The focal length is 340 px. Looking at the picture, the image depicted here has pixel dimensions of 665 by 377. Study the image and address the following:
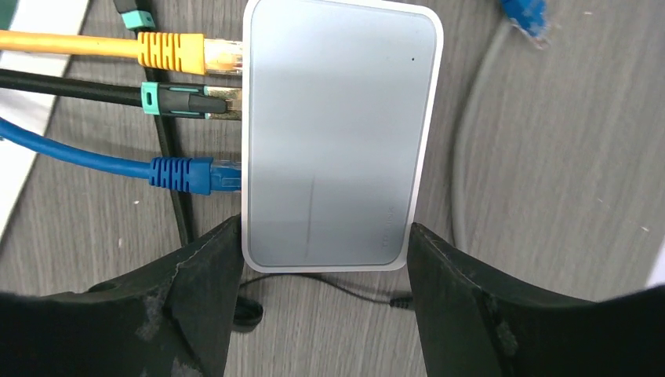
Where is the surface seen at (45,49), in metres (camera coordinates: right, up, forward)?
(-0.105, 0.051, 0.123)

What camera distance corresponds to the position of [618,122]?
19.4 centimetres

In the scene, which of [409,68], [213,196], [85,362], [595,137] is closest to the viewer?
[85,362]

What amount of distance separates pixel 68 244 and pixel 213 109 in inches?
3.94

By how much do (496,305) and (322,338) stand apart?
14.6 cm

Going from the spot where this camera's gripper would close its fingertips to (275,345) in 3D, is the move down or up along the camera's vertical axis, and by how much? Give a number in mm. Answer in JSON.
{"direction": "down", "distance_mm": 71}

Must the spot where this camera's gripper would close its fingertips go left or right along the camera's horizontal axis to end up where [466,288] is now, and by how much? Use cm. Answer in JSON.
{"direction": "right", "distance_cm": 3.7}

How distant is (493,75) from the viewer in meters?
0.17

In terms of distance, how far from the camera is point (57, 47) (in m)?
0.12

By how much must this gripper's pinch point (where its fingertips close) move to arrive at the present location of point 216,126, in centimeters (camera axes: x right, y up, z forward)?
(-5.0, 4.5, 0.3)

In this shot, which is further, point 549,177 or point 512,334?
point 549,177

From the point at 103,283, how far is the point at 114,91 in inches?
3.18

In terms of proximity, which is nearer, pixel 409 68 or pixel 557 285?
pixel 409 68

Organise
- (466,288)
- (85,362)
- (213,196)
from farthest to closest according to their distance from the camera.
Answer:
(213,196)
(466,288)
(85,362)

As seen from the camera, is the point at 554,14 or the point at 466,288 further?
the point at 554,14

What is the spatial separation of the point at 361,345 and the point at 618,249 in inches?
7.14

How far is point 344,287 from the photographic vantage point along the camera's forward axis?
7.45 inches

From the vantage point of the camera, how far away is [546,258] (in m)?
0.21

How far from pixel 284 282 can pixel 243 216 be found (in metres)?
0.07

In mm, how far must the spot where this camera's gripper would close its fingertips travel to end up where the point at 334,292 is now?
57

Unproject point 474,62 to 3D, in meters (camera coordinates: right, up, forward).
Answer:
(0.070, 0.063, 0.168)

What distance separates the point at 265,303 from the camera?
0.18 m

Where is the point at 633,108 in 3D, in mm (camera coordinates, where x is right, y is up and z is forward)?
(172, 47, 194)

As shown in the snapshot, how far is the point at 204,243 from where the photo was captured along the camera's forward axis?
0.11 meters

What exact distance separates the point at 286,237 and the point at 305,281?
0.06 m

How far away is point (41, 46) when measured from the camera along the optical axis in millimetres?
122

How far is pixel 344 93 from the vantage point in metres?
0.12
